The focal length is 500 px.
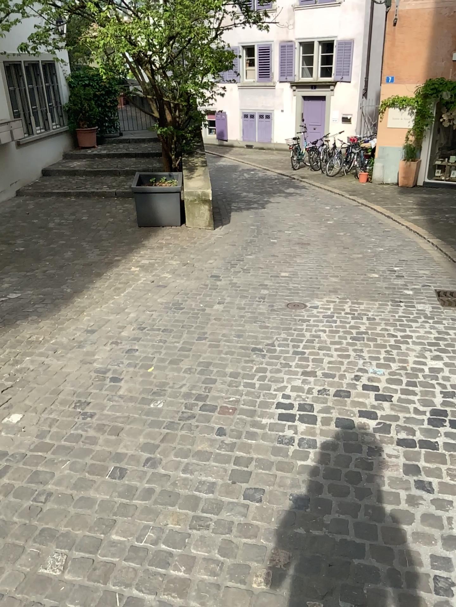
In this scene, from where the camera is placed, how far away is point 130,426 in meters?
2.67

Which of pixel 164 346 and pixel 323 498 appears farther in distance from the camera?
pixel 164 346

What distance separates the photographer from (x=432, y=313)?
13.4 ft

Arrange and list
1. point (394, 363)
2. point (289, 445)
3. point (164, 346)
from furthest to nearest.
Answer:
1. point (164, 346)
2. point (394, 363)
3. point (289, 445)

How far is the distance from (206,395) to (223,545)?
43.8 inches

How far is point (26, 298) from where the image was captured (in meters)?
4.59

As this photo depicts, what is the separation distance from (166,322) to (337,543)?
240cm

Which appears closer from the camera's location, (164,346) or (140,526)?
(140,526)

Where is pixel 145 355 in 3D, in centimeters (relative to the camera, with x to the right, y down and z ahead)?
(-57, 41, 347)

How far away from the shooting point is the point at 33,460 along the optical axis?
243cm

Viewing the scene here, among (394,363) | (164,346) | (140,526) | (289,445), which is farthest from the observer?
(164,346)

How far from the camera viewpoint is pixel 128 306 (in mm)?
4379

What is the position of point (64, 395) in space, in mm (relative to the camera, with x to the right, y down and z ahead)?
(-961, 586, 2977)

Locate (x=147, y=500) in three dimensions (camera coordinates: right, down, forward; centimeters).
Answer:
(-34, 87, 216)

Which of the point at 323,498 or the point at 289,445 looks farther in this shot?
the point at 289,445

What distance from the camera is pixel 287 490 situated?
2.19m

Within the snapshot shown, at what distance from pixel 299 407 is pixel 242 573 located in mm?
1128

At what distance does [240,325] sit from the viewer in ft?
13.0

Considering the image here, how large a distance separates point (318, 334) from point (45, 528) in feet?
7.58

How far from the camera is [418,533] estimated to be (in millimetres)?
1949

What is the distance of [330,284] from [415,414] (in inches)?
90.0

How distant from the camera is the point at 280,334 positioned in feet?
12.3

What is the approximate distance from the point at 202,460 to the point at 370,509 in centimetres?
79
